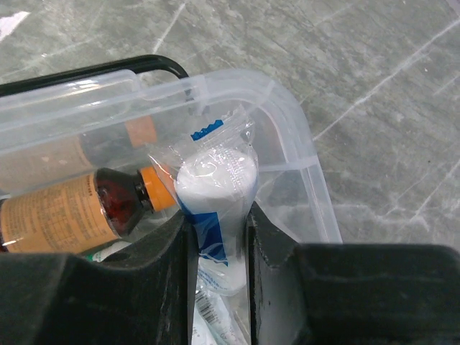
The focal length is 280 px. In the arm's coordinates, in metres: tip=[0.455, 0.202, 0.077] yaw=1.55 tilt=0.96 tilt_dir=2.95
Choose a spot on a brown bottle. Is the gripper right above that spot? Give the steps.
Brown bottle: pixel (77, 215)
Going straight down, the gripper lands at: (229, 202)
Error right in the image ≈ -0.079 m
Error up in the image ≈ -0.008 m
Image right, in the arm's axes = (cos(yaw), sin(yaw)) = (cos(1.55), sin(1.55)) = (0.021, 1.000)
Image up, in the arm's axes = (-sin(yaw), cos(yaw)) = (-1.000, 0.021)
Move = error right × image right + error up × image up = -0.079 × (0.021, 1.000) + (-0.008) × (-1.000, 0.021) = (0.006, -0.079) m
New position = tip + move = (0.455, 0.202) + (0.006, -0.079) = (0.461, 0.123) m
Length of the move = √(0.006² + (-0.079)²) = 0.079 m
Lined up (within 0.02 m)? 0.079 ≥ 0.02, so no
